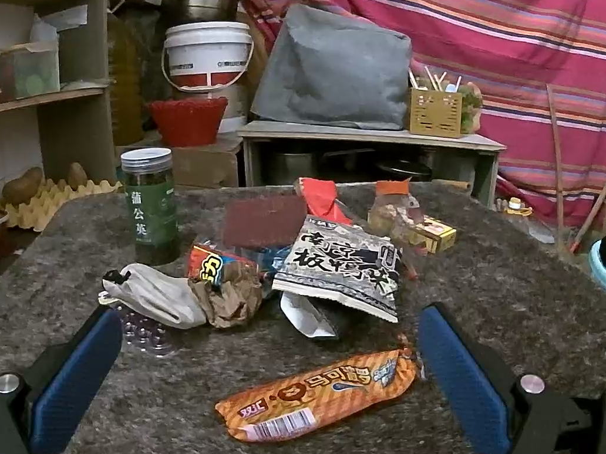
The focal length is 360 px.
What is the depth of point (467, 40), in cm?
112.4
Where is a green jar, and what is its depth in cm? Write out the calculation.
Position in the image: (149, 168)
Opposite edges: (129, 208), (175, 204)
Size in the image = √((175 - 129)² + (208 - 204)²) = 46 px
Physical size ≈ 5.2 cm
Depth = focal length · physical size / size in the image = 360 · 5.2 / 46 = 40.7 cm
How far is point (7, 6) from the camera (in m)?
0.661
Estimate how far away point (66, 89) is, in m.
0.819
